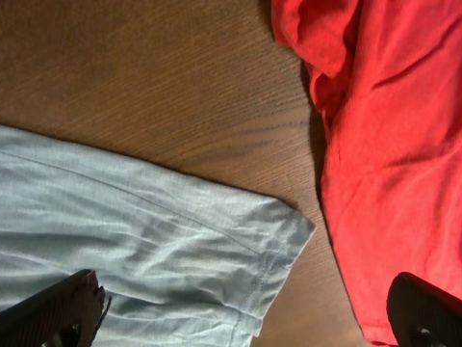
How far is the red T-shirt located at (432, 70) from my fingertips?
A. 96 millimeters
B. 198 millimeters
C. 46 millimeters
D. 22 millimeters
B.
